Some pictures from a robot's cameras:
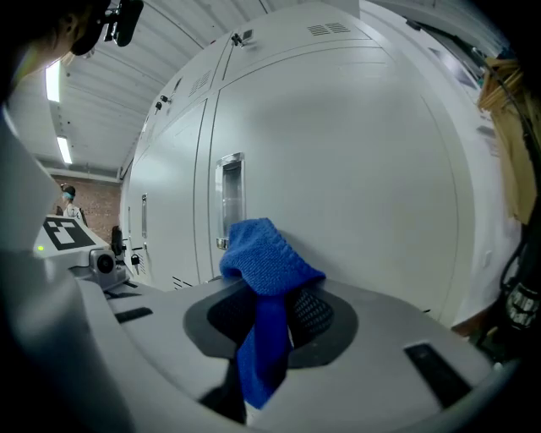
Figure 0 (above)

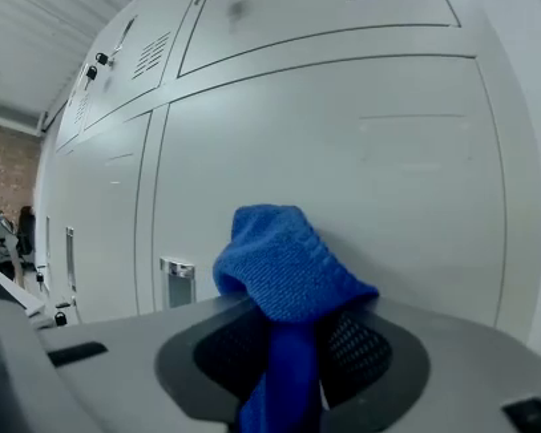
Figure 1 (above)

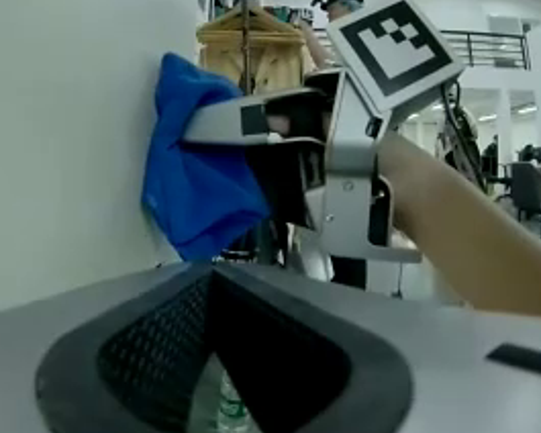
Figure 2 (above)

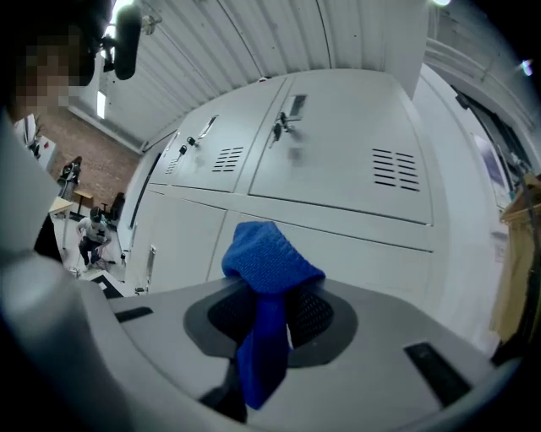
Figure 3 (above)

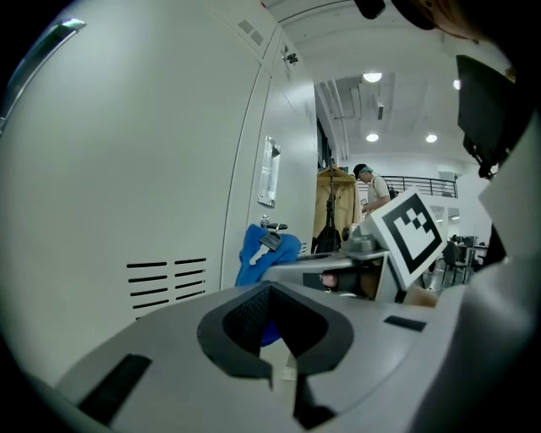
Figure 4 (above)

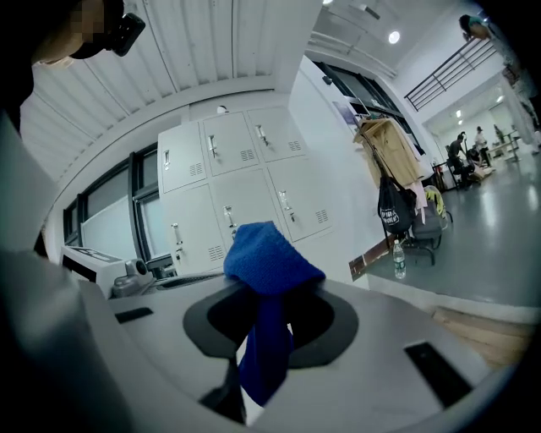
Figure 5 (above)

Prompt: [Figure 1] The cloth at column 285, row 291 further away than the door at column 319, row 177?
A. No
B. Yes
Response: A. No

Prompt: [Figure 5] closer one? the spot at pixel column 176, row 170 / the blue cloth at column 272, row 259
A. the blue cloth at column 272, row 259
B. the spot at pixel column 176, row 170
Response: A. the blue cloth at column 272, row 259

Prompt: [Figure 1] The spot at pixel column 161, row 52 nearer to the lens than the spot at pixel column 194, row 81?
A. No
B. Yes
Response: A. No

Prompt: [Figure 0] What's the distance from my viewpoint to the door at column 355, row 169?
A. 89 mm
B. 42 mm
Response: A. 89 mm

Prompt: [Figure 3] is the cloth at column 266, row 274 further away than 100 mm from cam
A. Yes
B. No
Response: B. No

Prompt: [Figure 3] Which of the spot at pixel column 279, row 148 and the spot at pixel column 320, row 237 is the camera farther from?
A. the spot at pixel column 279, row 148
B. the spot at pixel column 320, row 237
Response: A. the spot at pixel column 279, row 148

